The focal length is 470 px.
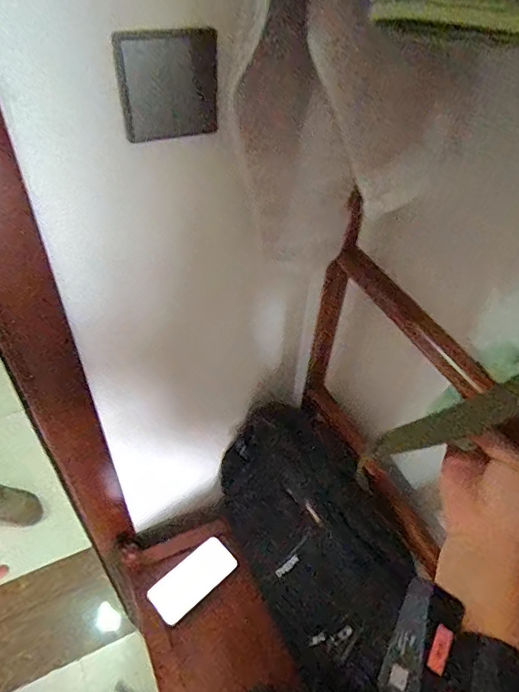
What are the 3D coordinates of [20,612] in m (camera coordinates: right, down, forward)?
(-0.600, 0.670, 1.191)

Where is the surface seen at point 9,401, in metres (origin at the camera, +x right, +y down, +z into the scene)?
(-0.827, 0.184, 1.562)

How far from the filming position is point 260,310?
2.277ft

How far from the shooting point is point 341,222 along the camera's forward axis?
384mm

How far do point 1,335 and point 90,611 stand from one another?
0.968 m

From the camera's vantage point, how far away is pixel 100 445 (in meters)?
0.761

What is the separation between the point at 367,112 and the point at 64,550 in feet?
4.386

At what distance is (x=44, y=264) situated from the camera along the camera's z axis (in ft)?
1.536

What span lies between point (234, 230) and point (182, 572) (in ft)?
1.989

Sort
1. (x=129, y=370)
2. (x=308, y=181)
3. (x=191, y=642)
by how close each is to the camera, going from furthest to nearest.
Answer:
(x=191, y=642), (x=129, y=370), (x=308, y=181)

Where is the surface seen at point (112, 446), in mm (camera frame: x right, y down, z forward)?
(-235, 160, 756)

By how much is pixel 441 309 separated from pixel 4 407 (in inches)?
60.03

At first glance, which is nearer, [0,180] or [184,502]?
[0,180]

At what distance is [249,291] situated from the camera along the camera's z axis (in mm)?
658

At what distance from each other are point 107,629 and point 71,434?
74.8 centimetres

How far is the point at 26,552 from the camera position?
1259mm

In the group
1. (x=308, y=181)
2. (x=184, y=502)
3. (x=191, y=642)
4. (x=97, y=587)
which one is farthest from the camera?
(x=97, y=587)

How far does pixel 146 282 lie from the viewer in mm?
573

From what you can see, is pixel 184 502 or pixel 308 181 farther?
pixel 184 502

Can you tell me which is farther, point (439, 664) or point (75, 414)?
point (75, 414)

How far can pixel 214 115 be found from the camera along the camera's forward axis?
0.451 m

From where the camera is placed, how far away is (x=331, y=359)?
0.671 m

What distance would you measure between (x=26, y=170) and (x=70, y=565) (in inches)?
46.50
